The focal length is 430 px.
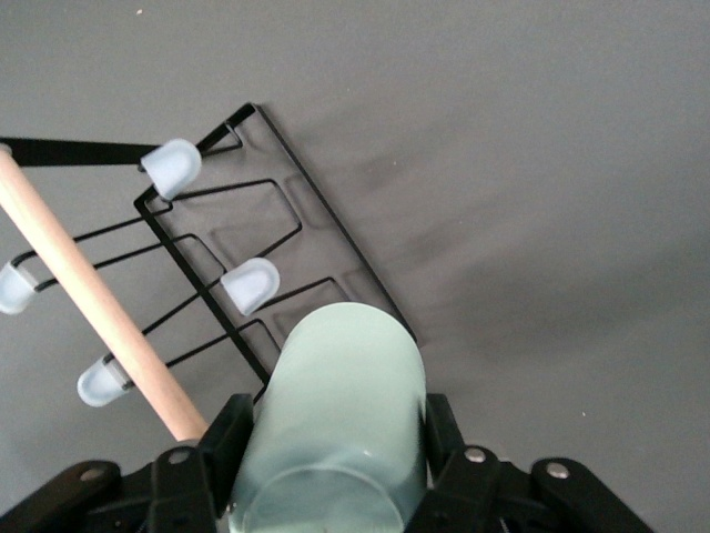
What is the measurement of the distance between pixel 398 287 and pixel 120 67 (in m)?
0.277

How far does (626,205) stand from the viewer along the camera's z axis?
0.305 meters

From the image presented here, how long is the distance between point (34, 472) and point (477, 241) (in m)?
0.488

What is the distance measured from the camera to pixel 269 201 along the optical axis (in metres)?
0.339

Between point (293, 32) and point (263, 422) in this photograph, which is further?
point (293, 32)

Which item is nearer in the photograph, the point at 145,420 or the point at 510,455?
the point at 510,455

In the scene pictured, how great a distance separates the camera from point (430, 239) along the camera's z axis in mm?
329

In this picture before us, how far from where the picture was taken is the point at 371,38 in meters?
0.303

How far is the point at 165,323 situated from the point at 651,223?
393mm

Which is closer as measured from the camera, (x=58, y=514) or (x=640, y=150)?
(x=58, y=514)

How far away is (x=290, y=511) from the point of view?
0.372 feet

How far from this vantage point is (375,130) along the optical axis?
0.317 m

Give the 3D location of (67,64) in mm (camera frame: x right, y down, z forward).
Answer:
(-230, -160, 336)

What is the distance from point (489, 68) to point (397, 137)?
78 mm

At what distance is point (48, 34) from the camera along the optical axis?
33.3 cm

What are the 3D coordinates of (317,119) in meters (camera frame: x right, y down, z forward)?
(-0.030, -0.111, 0.320)

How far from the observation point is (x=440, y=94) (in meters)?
0.305

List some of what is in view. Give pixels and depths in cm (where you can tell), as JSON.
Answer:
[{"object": "pale green cup", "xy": [338, 429], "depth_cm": 11.8}, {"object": "black cup holder", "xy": [239, 262]}]
